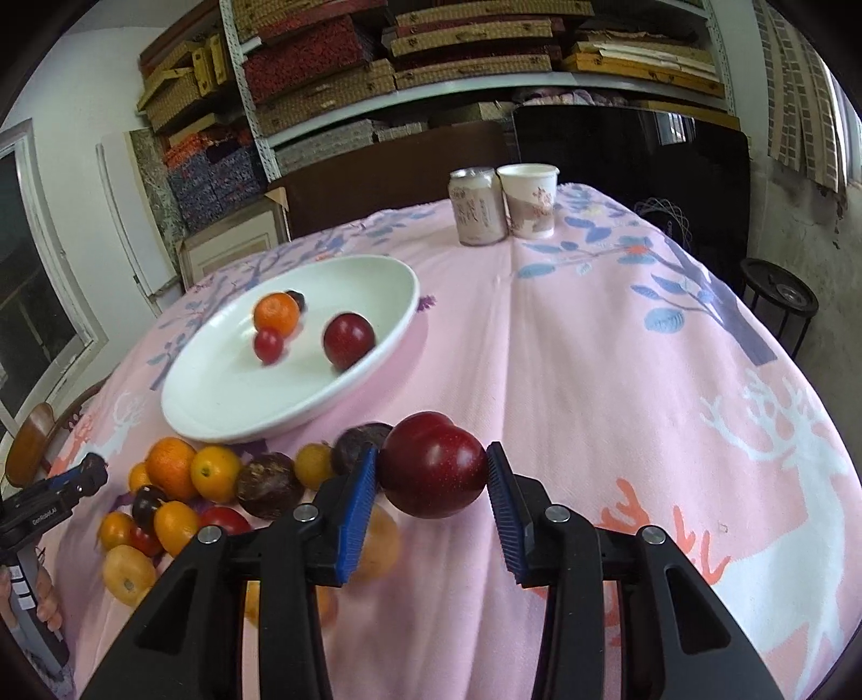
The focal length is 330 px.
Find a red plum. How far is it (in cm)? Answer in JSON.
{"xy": [434, 463], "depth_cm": 10.5}
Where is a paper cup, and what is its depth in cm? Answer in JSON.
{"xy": [531, 200], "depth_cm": 32.3}
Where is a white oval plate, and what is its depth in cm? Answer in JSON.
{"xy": [227, 399], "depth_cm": 24.2}
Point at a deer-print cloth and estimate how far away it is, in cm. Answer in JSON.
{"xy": [674, 377], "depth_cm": 16.1}
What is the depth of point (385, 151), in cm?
94.3
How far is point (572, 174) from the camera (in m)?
0.849
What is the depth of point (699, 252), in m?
0.870
